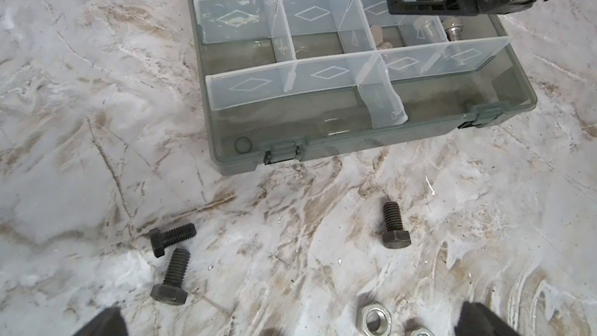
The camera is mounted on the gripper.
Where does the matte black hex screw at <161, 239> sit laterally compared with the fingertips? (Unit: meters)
left 0.096

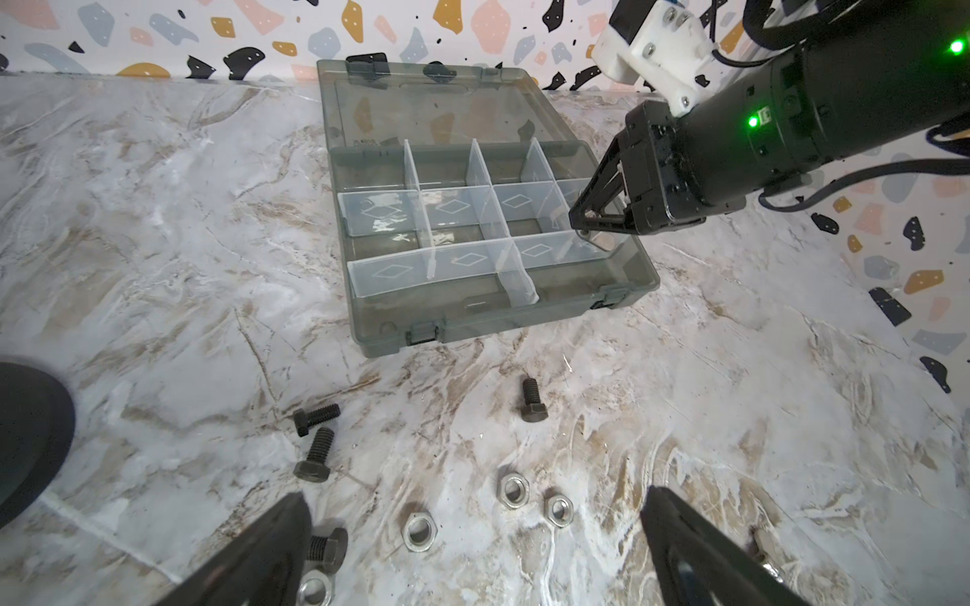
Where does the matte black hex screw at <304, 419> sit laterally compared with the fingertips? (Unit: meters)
left 0.129

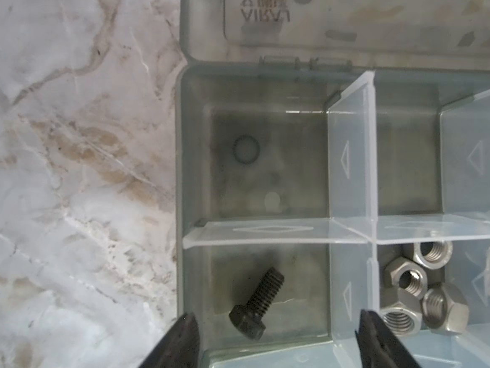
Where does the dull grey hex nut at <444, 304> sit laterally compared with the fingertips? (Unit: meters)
right 0.086

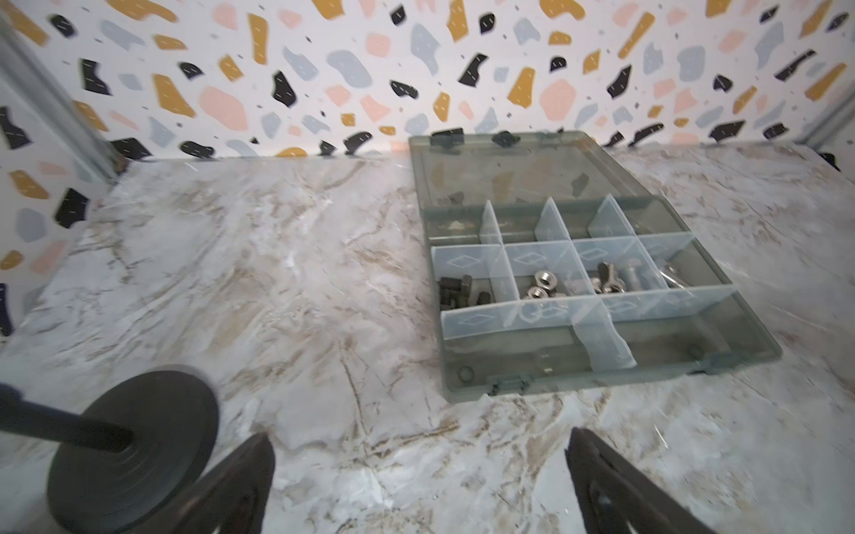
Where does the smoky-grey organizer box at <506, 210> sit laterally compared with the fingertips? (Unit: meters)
right 0.100

